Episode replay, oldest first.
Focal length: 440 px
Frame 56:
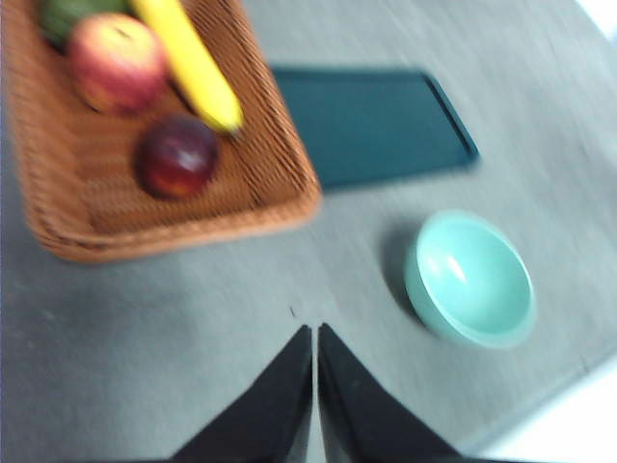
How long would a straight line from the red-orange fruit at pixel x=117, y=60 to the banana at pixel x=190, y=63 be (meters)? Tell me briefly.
About 0.069 metres apart.
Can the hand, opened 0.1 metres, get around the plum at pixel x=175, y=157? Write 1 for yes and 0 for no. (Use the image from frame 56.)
1
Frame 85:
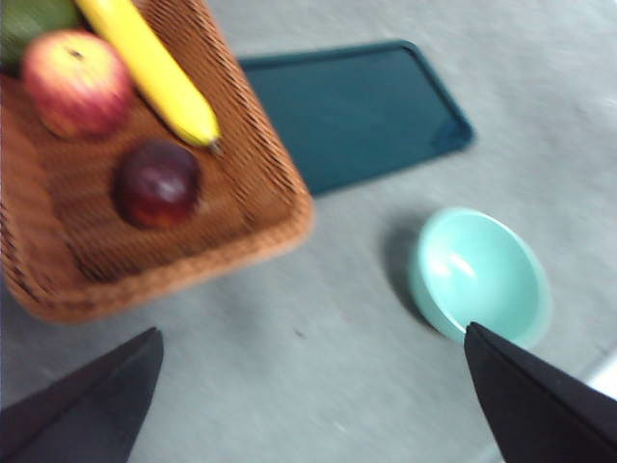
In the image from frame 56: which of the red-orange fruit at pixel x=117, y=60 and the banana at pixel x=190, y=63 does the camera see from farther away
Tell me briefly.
The banana is the more distant one.
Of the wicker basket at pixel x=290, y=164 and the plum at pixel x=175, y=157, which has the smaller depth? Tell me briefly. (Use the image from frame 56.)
Going with the plum.
